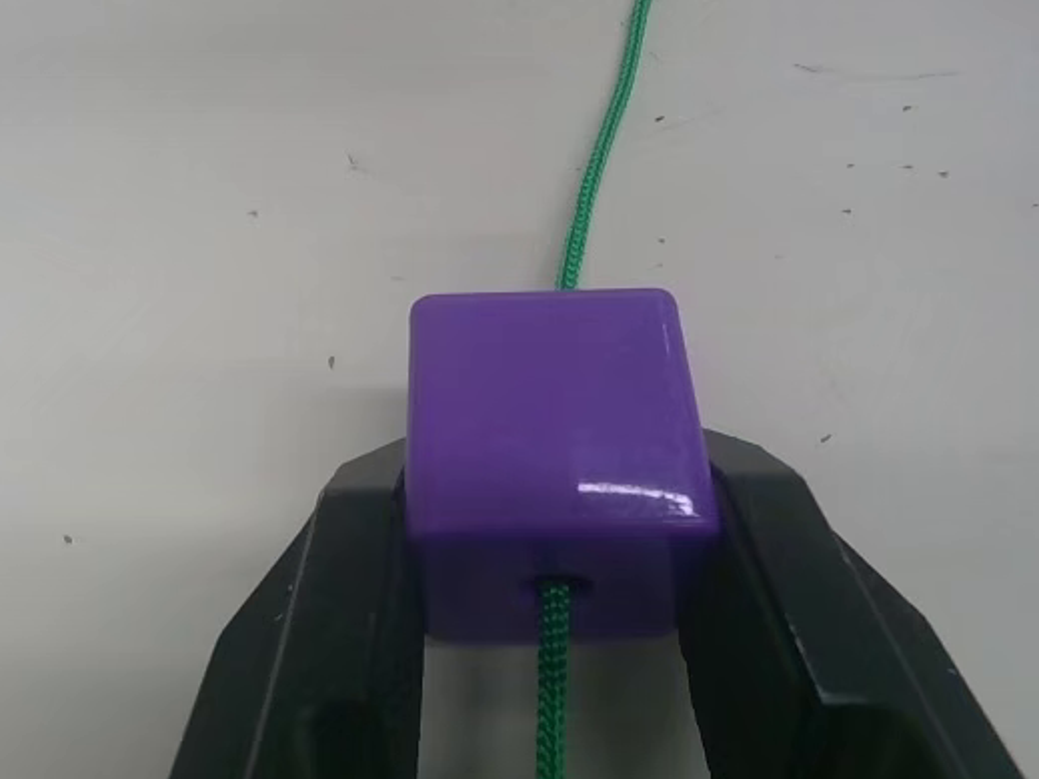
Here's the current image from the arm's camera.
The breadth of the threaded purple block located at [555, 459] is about 0.03 metres.
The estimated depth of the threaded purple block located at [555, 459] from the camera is 0.08 metres.
